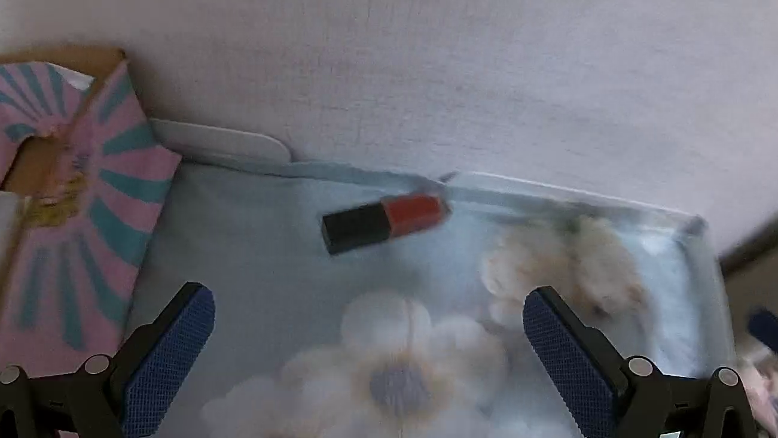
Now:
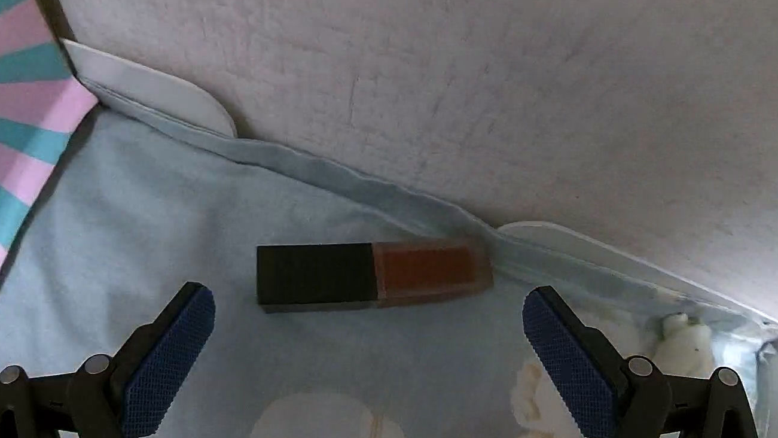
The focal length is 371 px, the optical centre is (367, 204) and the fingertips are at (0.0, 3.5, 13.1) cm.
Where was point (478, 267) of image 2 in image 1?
[442, 206]
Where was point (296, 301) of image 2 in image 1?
[346, 245]
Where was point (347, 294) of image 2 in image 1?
[374, 236]
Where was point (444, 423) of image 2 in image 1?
[447, 298]
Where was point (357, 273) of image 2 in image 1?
[378, 223]
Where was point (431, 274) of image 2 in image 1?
[415, 218]
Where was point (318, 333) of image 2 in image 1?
[363, 260]
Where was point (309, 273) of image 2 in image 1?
[352, 226]
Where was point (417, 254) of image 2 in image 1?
[406, 208]
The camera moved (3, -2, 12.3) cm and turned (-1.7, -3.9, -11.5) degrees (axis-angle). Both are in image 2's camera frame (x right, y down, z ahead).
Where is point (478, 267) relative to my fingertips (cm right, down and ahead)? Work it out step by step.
Match in image 1: (442, 206)
Lens distortion: small
With the camera's turn undone = (442, 206) rotated by (1.7, 3.9, 11.5) degrees = (468, 213)
Disparity in y = 213 - 267 = -54 px
Pixels from centre = 213 - 204 = 9 px
Depth = (focal length × move down - pixels from centre × move ahead) / disparity = (371 × (-2) - 9 × 12.3) / (-54) = (-742 - 110.7) / (-54) = -852.7 / (-54) = 15.8 cm
Right of the camera ≈ 4.9 cm
Down from the camera ≈ 2.8 cm
Offset = (right, down, depth) - fingertips = (4.9, 2.8, 15.8) - (0.0, 3.5, 13.1) = (4.9, -0.7, 2.7) cm
Between the fingers? no
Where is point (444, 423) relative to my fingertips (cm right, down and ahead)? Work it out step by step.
Match in image 1: (447, 298)
Lens distortion: too large to triangulate
Depth by eye ≈ 14.0 cm
Right of the camera ≈ 3.4 cm
Down from the camera ≈ 9.6 cm
Offset = (right, down, depth) - fingertips = (3.4, 9.6, 14.0) - (0.0, 3.5, 13.1) = (3.4, 6.1, 0.9) cm
Between the fingers? no
